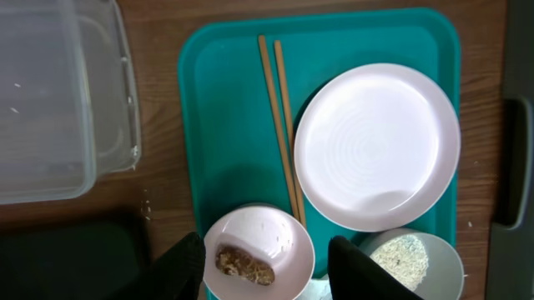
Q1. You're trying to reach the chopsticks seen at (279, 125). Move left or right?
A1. Right.

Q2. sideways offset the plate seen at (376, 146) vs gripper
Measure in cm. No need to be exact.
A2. Right by 13 centimetres.

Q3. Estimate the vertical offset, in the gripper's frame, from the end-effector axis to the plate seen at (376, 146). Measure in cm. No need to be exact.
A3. For the arm to point straight at the plate seen at (376, 146), its up/down shift in the gripper's own frame is 6 centimetres down.

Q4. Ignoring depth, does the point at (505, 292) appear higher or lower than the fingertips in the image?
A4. The point at (505, 292) is lower in the image.

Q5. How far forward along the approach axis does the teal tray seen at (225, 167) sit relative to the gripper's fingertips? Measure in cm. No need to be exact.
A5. 20 centimetres.

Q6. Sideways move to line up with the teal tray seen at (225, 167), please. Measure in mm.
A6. Left by 48 millimetres.

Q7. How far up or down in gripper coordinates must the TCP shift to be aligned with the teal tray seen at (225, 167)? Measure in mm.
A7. In gripper coordinates, the vertical correction needed to align with the teal tray seen at (225, 167) is 81 millimetres down.

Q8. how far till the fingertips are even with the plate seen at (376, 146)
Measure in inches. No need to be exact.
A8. 8 inches.

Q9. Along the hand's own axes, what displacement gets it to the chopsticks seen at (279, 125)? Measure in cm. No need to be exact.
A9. Right by 1 centimetre, down by 4 centimetres, forward by 21 centimetres.

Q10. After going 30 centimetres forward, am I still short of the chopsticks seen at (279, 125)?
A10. No.

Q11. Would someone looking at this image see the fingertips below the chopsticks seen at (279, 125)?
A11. Yes.

